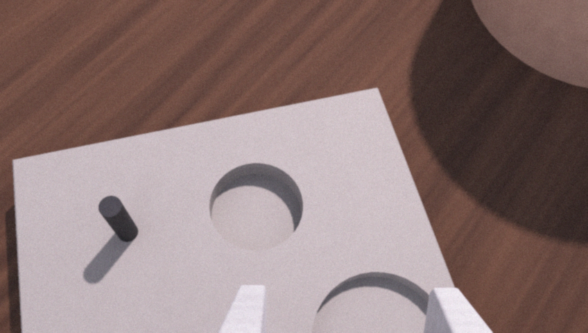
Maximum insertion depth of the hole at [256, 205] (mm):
8 mm
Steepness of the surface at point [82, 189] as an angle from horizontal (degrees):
0°
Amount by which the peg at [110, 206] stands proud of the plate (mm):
20 mm
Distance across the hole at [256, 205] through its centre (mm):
27 mm
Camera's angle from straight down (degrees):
26°
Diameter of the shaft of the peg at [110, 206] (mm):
6 mm
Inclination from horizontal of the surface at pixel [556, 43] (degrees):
88°
